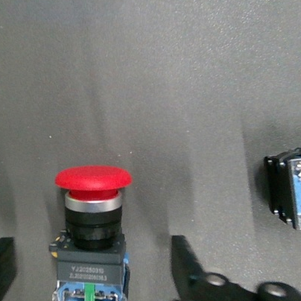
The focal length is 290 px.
- measured fingertip distance to the red-capped button @ (93, 179): 5.6 centimeters
